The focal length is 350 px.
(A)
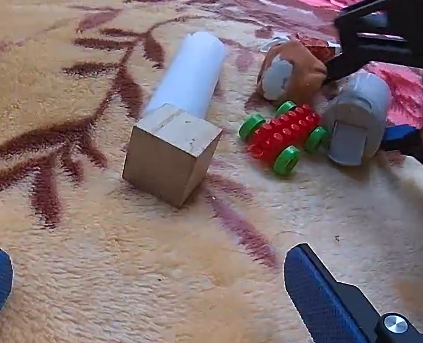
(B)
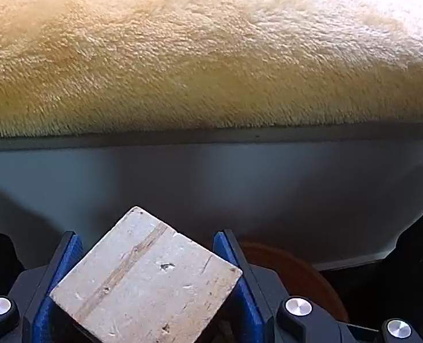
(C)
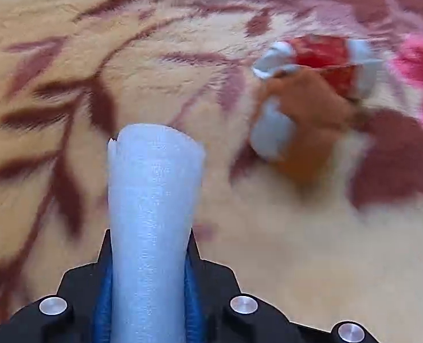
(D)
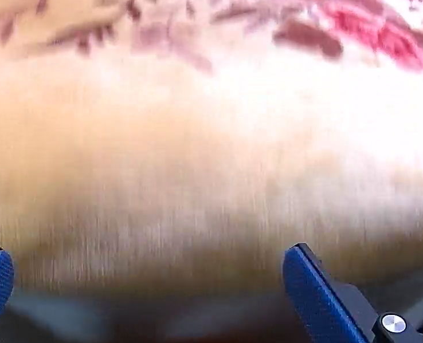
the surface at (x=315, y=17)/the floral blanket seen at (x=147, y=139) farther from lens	surface at (x=315, y=17)
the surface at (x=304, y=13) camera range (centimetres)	45
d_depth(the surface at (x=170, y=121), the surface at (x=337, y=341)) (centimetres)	12
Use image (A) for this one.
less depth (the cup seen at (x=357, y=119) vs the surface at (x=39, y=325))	surface at (x=39, y=325)
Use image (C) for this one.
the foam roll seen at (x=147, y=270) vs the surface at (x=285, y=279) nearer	foam roll seen at (x=147, y=270)
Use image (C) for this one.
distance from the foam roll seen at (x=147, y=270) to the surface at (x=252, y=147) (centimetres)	13
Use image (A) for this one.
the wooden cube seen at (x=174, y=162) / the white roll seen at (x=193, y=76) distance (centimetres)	9
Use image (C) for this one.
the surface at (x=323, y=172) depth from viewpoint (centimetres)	20
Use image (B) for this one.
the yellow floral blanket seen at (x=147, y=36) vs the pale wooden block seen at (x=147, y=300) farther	yellow floral blanket
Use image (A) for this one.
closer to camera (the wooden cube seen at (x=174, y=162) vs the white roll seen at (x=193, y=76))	wooden cube
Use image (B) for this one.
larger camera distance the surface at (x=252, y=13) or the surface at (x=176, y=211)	surface at (x=176, y=211)
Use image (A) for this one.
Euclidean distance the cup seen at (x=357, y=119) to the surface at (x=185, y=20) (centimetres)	20
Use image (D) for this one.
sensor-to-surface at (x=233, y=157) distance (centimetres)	19
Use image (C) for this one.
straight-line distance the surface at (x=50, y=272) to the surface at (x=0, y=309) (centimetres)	3
